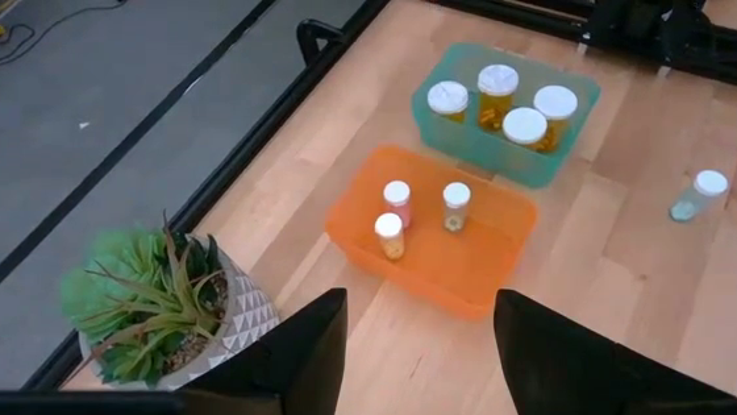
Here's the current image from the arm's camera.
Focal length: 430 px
fingertip plane to the round white cap at pixel (554,103) ... 395 mm
the orange bin at pixel (454,268) lateral offset from the jaws ... right: 68 mm
wrist image vertical delta from the gripper axis to the round white cap at pixel (554,103) ... up: 38 mm
